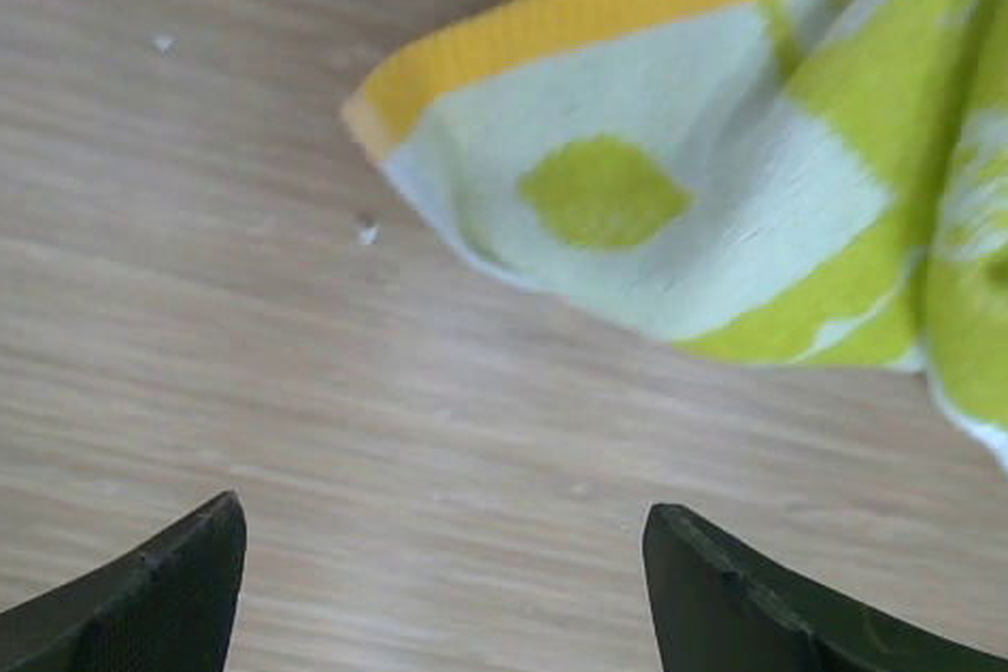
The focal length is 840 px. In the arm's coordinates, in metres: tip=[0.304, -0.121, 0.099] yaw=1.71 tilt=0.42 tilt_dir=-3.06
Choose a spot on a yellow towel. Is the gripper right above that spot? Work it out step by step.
Yellow towel: at (787, 181)
Going straight down, the gripper lands at: (445, 343)
Error right in the image: about 0.080 m
Error up in the image: about 0.046 m
Image right, in the arm's axes = (cos(yaw), sin(yaw)) = (cos(1.71), sin(1.71)) = (-0.139, 0.990)
Image up, in the arm's axes = (-sin(yaw), cos(yaw)) = (-0.990, -0.139)
Move = error right * image right + error up * image up = 0.080 * (-0.139, 0.990) + 0.046 * (-0.990, -0.139) = (-0.057, 0.073) m
Target = tip + move = (0.304, -0.121) + (-0.057, 0.073) = (0.247, -0.048) m
Length of the move = sqrt((-0.057)^2 + 0.073^2) = 0.093 m
Lined up (within 0.02 m)? 0.093 >= 0.02, so no
